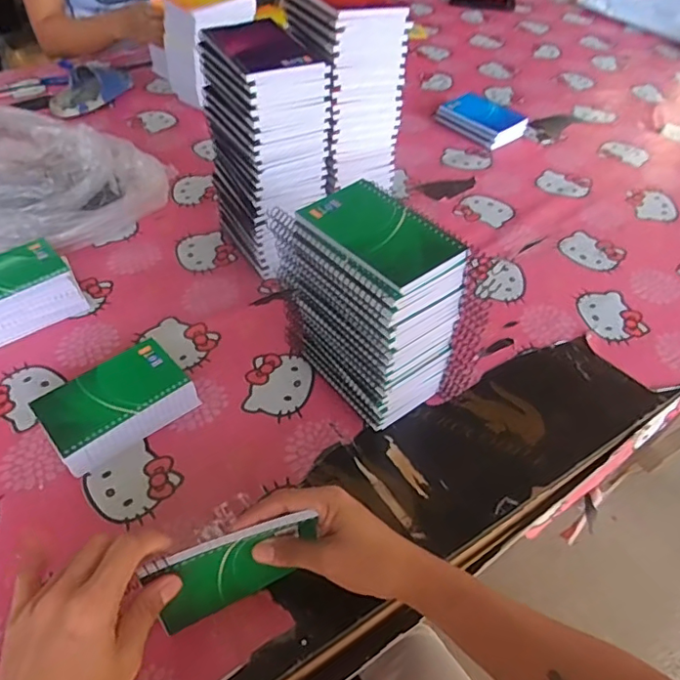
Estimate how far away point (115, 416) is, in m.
0.514
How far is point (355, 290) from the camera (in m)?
0.474
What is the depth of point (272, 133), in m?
0.586
